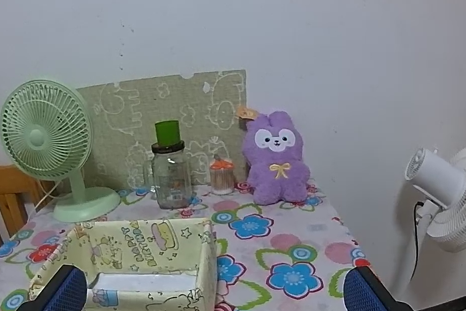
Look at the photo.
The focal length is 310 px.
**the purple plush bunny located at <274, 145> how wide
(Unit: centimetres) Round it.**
approx. 12 cm

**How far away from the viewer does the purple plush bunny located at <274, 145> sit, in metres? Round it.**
approx. 0.67 m

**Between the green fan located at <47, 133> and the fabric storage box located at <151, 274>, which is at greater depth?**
the green fan

